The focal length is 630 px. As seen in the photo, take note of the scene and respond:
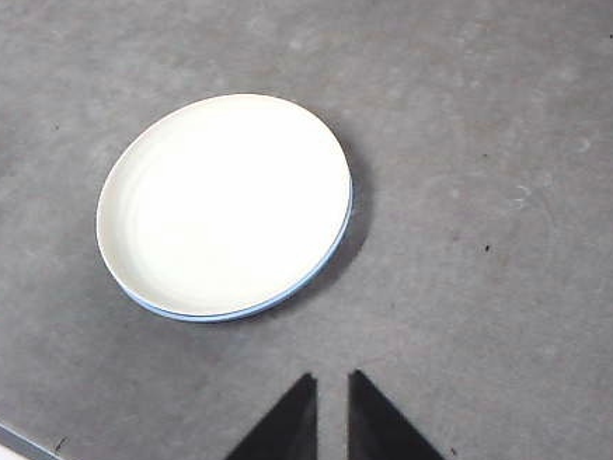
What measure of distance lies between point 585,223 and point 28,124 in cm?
52.5

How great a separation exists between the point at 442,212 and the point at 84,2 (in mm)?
516

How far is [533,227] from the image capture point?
453 mm

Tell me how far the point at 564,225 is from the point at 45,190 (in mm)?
445

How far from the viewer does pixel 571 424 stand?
1.222 ft

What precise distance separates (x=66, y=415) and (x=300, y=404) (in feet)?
1.308

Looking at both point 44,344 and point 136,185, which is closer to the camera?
point 44,344

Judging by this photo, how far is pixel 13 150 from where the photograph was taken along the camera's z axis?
0.628m

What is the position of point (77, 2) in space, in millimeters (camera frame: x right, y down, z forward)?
(-265, -265, 755)

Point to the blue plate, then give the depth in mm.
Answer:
[288, 289], 444 mm

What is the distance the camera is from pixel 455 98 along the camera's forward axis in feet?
1.771

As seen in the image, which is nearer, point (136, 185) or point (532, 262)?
point (532, 262)

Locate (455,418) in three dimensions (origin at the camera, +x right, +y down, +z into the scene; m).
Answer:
(0.093, 0.118, 0.390)

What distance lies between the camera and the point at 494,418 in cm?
38.5

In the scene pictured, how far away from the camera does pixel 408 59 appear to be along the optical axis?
58.0 centimetres

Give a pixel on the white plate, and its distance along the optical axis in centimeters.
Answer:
[223, 202], 51.6 centimeters

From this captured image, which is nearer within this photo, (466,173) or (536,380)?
(536,380)

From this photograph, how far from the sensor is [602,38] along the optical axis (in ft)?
1.773

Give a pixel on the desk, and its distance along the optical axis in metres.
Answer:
(543, 119), 0.506 metres

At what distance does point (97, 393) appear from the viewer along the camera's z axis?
45.8 centimetres
